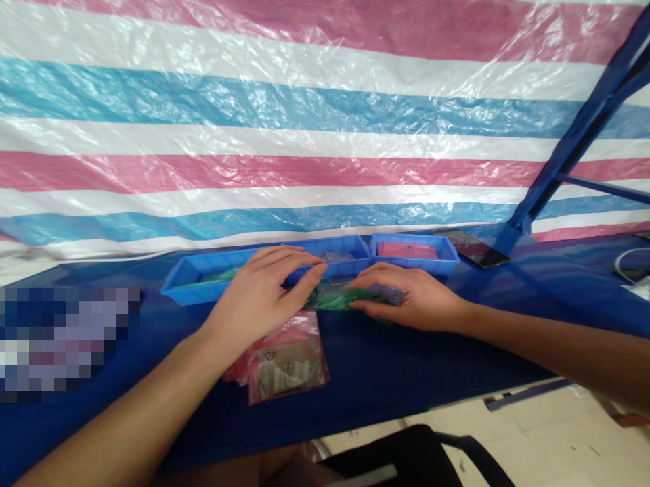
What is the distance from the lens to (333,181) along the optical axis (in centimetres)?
46.3

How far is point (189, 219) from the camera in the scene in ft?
1.550

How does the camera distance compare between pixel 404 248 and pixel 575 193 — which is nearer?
pixel 404 248

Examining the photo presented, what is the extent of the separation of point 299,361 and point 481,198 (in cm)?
57.4

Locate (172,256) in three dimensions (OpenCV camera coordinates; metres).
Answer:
(-0.310, 0.036, 0.526)

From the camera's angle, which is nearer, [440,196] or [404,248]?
[404,248]

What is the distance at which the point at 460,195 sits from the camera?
490 millimetres

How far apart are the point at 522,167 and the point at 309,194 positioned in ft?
1.554

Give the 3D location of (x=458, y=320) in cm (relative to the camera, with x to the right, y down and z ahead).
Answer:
(14.3, 11.0, 21.3)

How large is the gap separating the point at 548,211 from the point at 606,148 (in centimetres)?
20.3

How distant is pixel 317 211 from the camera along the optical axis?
0.503 metres

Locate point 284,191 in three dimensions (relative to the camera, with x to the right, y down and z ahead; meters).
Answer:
(-0.077, -0.138, 0.467)

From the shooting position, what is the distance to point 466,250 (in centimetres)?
60.6

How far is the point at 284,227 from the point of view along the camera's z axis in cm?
51.2

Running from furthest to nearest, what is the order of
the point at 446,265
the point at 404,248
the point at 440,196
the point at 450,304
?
the point at 440,196 → the point at 404,248 → the point at 446,265 → the point at 450,304

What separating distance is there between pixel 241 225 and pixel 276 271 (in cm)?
31.2

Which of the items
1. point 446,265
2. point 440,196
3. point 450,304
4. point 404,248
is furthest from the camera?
point 440,196

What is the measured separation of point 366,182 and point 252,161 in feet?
0.723

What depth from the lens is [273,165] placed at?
43.8 cm

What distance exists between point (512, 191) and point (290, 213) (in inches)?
20.70

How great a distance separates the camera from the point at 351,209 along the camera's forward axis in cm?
51.4

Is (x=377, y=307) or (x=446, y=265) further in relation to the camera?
(x=446, y=265)

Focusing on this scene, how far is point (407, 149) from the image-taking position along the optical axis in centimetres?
43.3
